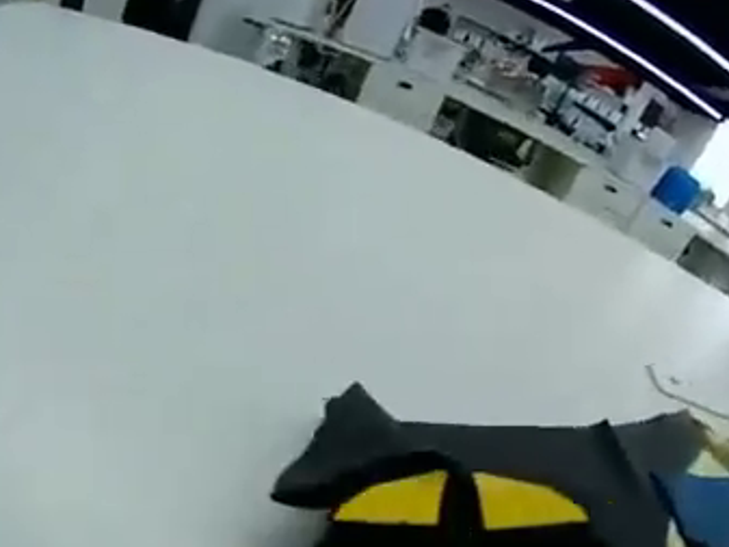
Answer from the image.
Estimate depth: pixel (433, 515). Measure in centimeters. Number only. 9
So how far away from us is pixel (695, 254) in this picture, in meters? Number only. 2.74
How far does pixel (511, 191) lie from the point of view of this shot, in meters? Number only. 0.80
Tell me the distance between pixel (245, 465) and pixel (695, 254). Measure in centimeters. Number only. 357
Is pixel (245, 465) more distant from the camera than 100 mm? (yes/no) yes
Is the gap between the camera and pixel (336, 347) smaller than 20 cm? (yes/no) no
